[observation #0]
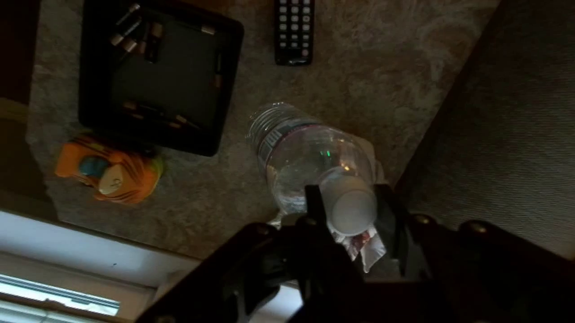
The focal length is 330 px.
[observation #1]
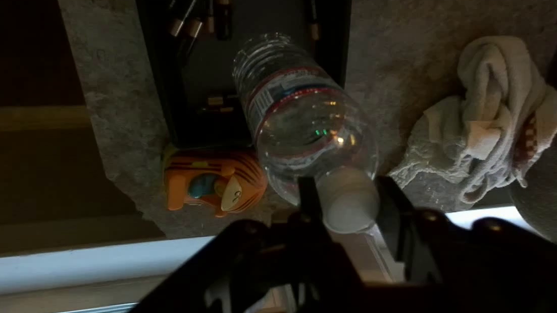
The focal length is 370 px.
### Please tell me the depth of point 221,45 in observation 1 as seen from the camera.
0.352 m.

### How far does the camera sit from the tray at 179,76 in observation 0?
0.429 m.

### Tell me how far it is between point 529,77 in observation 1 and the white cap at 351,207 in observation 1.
0.356 m.

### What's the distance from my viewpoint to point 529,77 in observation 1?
0.399 m.

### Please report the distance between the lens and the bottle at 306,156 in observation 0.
0.192 m.

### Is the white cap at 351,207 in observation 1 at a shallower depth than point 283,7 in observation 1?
Yep.

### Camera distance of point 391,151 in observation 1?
0.485 m.

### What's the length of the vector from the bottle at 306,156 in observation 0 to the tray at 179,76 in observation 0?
0.302 m.

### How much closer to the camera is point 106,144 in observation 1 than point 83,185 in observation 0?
0.085 m.

